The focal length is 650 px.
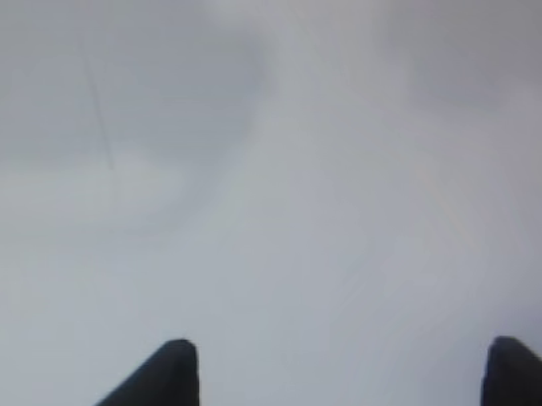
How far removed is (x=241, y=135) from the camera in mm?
246

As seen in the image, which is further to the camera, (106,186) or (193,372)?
(106,186)

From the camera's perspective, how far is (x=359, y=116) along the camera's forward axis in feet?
0.805

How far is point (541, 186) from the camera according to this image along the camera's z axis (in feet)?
0.831

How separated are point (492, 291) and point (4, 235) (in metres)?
0.189

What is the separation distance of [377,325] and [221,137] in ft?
0.322

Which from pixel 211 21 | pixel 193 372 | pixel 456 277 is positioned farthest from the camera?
pixel 456 277

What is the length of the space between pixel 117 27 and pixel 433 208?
13.5cm

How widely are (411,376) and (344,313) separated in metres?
0.040

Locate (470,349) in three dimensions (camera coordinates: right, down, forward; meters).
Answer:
(0.083, 0.061, 0.266)

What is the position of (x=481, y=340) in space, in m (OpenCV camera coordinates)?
(0.087, 0.057, 0.265)

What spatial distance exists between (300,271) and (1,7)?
14.1 cm

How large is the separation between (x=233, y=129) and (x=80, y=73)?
56 mm

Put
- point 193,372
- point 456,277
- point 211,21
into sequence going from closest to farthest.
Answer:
point 193,372, point 211,21, point 456,277

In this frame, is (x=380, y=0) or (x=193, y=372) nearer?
(x=193, y=372)

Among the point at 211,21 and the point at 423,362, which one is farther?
the point at 423,362

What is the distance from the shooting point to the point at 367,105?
0.245 m

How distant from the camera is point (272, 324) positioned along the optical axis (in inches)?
10.24

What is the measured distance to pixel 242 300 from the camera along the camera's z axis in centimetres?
25.8

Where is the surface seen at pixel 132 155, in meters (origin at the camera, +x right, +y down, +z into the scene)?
(-0.050, -0.017, 0.246)

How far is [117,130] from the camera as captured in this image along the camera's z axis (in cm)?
24.4

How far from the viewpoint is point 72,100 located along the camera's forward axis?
24.1 centimetres

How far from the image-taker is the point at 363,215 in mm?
253
